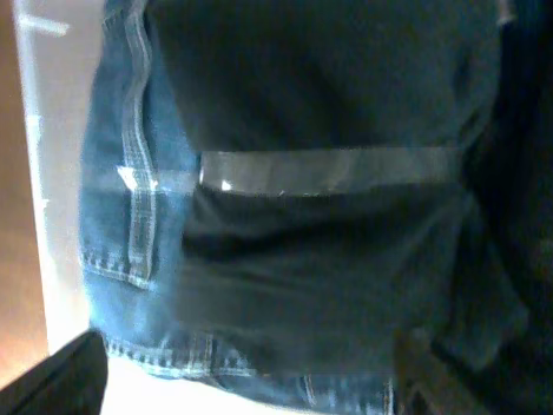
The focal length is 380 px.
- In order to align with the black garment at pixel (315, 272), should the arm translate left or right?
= right
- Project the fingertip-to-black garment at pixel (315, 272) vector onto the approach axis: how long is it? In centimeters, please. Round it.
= 6
